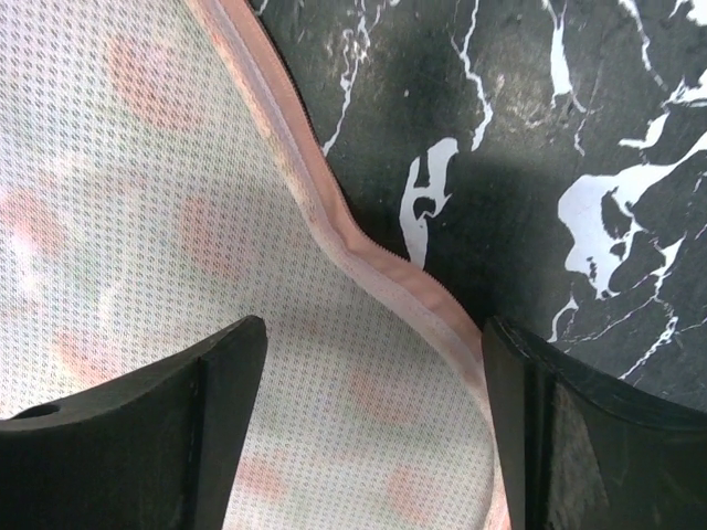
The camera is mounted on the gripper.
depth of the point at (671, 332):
0.144 meters.
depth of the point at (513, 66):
0.125 meters.
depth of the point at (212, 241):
0.155 meters.
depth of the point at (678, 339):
0.144 meters.
